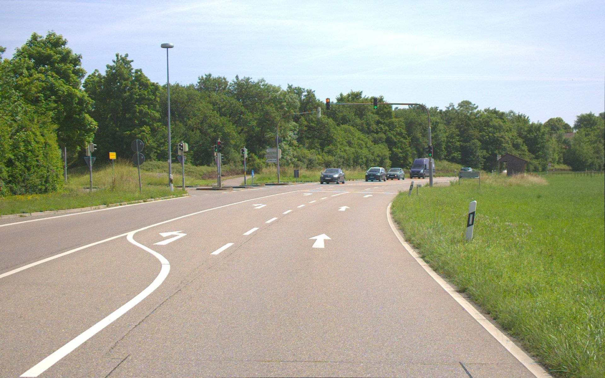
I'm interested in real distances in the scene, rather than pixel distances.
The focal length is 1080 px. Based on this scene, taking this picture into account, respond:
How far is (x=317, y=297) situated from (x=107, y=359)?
4815 mm

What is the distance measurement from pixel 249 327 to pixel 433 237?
1166cm

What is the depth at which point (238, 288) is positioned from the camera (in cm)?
1407

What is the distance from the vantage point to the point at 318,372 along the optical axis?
8.27 m

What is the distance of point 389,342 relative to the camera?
9802 millimetres

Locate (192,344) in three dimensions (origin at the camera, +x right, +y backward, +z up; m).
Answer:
(-0.95, -9.49, -1.39)

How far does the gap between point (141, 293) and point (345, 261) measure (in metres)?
5.81

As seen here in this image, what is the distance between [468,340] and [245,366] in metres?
2.46

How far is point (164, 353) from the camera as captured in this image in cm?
905

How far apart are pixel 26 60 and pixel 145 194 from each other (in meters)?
11.5

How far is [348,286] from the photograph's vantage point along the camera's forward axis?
573 inches

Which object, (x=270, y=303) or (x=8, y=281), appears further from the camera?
(x=8, y=281)

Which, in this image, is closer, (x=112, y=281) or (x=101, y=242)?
(x=112, y=281)

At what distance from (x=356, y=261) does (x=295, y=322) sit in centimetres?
797

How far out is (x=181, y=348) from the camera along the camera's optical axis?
9380 mm

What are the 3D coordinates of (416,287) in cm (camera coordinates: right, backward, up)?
(155, -1450, -137)

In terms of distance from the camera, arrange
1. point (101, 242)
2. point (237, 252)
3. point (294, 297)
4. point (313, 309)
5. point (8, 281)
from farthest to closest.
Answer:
point (101, 242) → point (237, 252) → point (8, 281) → point (294, 297) → point (313, 309)

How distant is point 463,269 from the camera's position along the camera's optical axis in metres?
15.4

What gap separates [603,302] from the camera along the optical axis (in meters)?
11.3

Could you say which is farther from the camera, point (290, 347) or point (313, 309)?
point (313, 309)

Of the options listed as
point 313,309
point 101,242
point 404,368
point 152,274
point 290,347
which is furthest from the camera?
point 101,242

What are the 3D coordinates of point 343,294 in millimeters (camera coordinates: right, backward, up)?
(537, -13463, -1358)

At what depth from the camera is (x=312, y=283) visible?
1473cm
